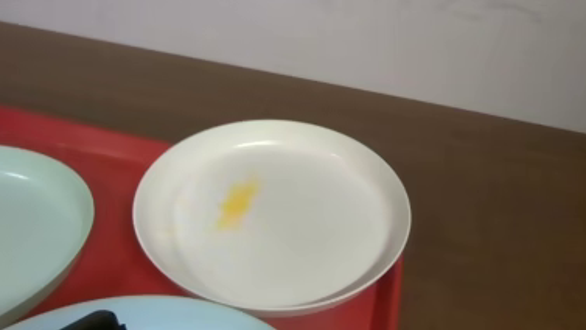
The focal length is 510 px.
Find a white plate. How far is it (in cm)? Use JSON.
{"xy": [271, 212], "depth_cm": 36.6}
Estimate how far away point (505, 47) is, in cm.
58.6
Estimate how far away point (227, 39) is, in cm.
60.9
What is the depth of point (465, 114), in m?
0.614
